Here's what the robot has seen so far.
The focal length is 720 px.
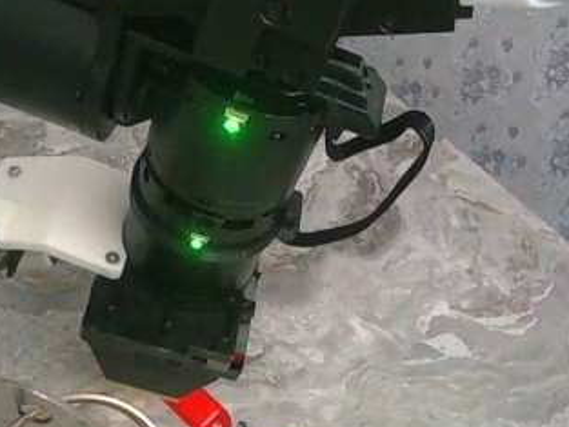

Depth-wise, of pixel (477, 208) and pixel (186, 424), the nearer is pixel (186, 424).
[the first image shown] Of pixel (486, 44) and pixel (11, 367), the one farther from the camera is pixel (486, 44).
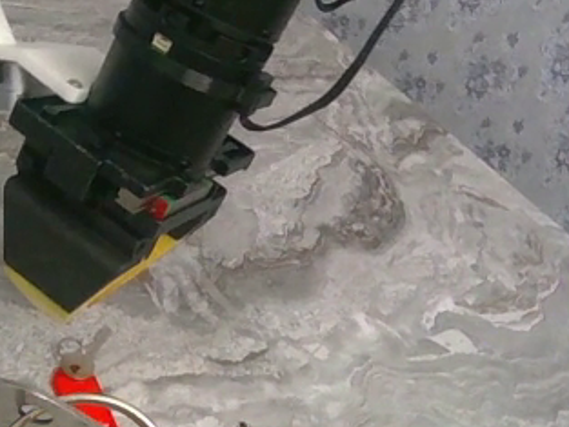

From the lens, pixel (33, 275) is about 11.2 inches away.
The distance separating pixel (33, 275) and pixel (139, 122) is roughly 3.1 inches.
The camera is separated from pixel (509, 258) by 23.0 inches.
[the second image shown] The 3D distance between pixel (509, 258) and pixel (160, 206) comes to 15.6 inches.
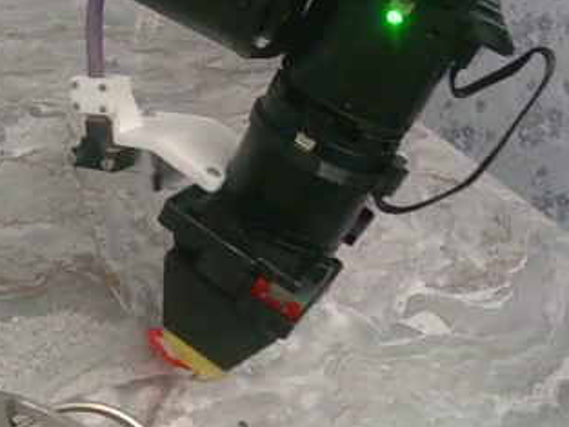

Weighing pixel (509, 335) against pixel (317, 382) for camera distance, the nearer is pixel (317, 382).
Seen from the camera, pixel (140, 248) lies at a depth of 17.0 inches.
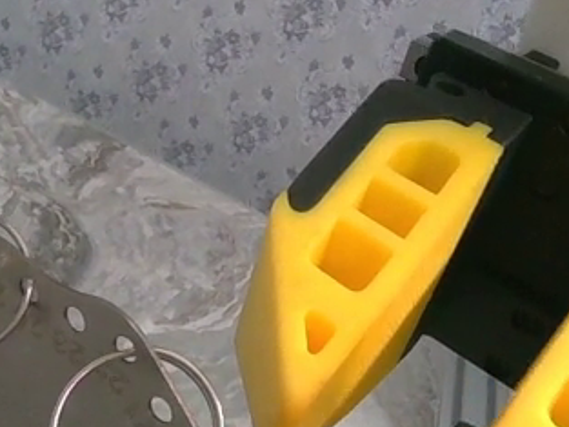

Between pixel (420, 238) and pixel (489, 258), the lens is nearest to pixel (420, 238).
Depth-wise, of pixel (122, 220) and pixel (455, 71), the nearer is pixel (455, 71).
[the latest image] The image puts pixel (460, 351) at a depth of 6.7 inches.
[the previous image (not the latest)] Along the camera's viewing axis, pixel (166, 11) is 10.2 inches out.
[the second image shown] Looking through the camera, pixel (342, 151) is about 23.2 inches away.
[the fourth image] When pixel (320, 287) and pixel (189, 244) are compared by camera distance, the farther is pixel (189, 244).
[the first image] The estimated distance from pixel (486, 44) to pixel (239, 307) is 21.4 inches.
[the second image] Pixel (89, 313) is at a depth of 14.8 inches.
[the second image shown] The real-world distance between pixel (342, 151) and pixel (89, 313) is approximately 11.1 inches.
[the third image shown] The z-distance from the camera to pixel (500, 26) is 10.0 inches.
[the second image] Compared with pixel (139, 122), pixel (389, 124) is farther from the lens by 15.5 inches.
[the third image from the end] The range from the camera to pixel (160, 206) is 10.2 inches.
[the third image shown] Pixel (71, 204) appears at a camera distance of 17.1 inches.
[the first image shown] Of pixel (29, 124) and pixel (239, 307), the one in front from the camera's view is pixel (239, 307).
